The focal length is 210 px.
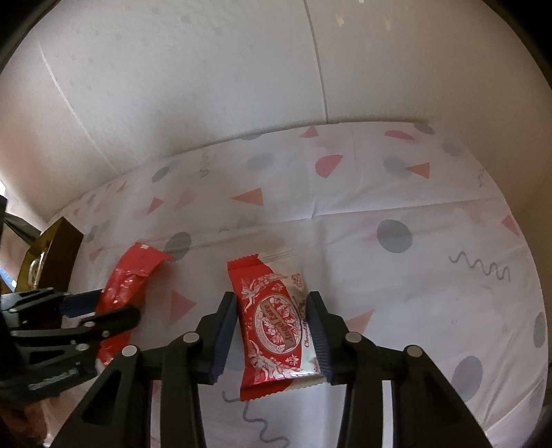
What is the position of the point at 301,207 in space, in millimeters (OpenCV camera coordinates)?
(23, -23, 165)

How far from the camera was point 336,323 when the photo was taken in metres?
0.085

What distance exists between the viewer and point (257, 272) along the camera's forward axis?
0.129m

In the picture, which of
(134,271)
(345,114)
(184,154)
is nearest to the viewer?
(134,271)

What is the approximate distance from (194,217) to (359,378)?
181mm

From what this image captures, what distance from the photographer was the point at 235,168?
216 millimetres

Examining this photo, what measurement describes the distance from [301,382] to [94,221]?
362 mm

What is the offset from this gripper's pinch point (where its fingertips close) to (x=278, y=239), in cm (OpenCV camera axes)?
(0.3, -3.4, 2.4)

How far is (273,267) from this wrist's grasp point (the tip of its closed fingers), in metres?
0.017

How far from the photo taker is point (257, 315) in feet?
0.353

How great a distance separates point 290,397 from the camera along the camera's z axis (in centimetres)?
9.2

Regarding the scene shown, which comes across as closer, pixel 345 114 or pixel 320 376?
pixel 320 376

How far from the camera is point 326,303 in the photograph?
119 millimetres

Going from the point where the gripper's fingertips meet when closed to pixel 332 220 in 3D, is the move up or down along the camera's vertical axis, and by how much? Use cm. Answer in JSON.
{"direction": "up", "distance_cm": 4.9}

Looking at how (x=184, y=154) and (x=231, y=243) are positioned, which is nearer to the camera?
(x=231, y=243)

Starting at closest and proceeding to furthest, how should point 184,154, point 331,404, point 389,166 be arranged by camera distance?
point 331,404, point 389,166, point 184,154

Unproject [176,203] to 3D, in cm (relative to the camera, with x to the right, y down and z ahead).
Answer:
(-10.3, -3.6, 20.9)

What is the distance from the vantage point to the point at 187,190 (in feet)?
0.708

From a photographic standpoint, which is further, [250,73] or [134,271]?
[250,73]

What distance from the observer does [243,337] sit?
0.103 meters

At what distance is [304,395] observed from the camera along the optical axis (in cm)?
9.1

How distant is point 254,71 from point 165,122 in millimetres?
149

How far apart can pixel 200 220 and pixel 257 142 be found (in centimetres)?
12.3

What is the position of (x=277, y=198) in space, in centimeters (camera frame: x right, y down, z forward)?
(0.5, -3.2, 17.6)

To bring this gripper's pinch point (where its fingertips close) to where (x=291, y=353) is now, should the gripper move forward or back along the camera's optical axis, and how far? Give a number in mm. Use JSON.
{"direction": "back", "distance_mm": 34}

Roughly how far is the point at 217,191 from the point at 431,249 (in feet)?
0.639

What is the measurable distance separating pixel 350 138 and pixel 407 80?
0.142 meters
